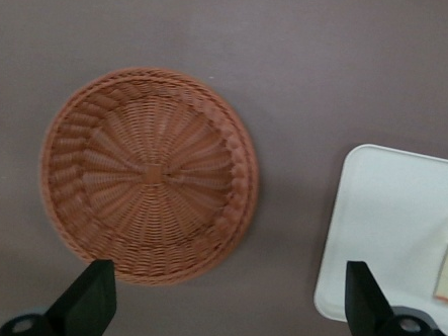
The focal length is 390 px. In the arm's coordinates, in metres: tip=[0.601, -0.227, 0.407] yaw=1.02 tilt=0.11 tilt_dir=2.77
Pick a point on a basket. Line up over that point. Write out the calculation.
Basket: at (150, 175)
Spot straight below the gripper: (257, 165)
Error right in the picture ≈ -0.154 m
Error up in the picture ≈ -0.018 m
Picture right, in the arm's axes = (cos(yaw), sin(yaw)) = (cos(1.02), sin(1.02)) = (0.523, 0.852)
Picture up, in the arm's axes = (-sin(yaw), cos(yaw)) = (-0.852, 0.523)
Move = error right × picture right + error up × picture up = -0.154 × (0.523, 0.852) + (-0.018) × (-0.852, 0.523) = (-0.065, -0.141) m
New position = tip + move = (0.601, -0.227) + (-0.065, -0.141) = (0.536, -0.368) m
Distance to move = √((-0.065)² + (-0.141)²) = 0.155 m
Lined up before moving (within 0.02 m)? 0.155 ≥ 0.02, so no
